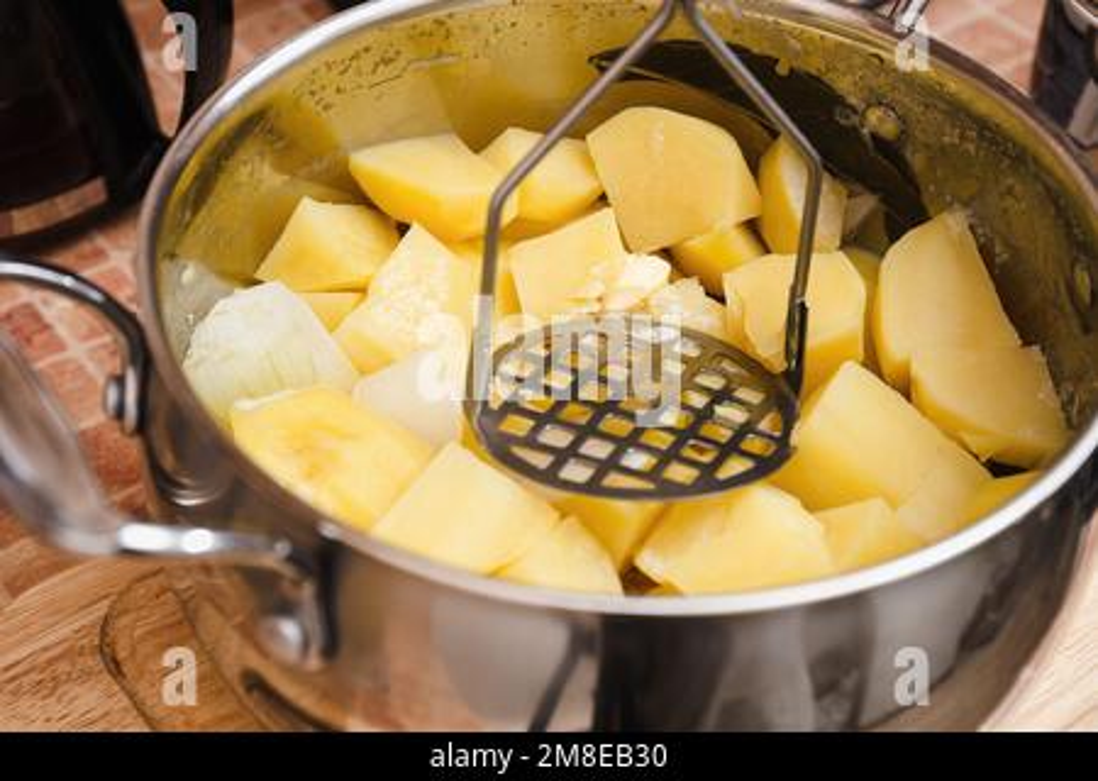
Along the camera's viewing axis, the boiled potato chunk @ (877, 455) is 59.3 cm out.
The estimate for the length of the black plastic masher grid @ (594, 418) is 8.4 cm.
